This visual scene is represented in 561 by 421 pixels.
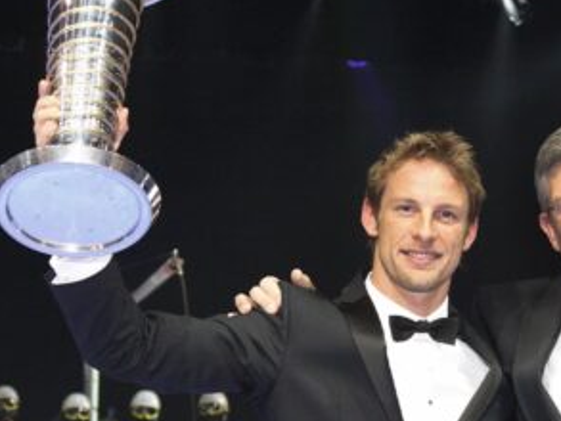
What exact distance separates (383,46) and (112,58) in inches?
347

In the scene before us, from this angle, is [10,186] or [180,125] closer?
[10,186]

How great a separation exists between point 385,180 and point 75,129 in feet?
2.71

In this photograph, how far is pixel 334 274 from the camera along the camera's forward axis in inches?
537

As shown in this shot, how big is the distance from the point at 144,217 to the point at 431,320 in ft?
2.50

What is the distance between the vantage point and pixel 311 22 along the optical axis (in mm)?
10787

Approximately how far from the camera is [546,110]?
40.7ft

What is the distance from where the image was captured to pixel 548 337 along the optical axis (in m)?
2.82

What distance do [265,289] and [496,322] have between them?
0.53 metres

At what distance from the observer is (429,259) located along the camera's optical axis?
9.10ft

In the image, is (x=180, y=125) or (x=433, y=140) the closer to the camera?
(x=433, y=140)

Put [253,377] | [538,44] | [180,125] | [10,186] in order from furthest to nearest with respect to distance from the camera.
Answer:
[180,125] > [538,44] > [253,377] > [10,186]

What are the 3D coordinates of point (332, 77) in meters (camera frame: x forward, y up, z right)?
(12.61, 1.25, 0.49)

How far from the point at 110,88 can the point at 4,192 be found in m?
0.29

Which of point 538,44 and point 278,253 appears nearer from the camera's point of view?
point 538,44

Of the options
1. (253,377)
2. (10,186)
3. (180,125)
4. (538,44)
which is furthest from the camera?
(180,125)

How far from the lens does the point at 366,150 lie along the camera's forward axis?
1336 cm

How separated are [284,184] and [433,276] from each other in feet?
36.3

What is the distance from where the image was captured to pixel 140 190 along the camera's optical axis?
222 cm

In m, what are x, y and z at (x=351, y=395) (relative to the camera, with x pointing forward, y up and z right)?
(2.67, -0.37, 0.14)

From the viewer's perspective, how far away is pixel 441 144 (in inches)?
113

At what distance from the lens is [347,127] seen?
13.5m

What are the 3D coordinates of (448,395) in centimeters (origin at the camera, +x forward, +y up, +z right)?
(277, -39, 35)
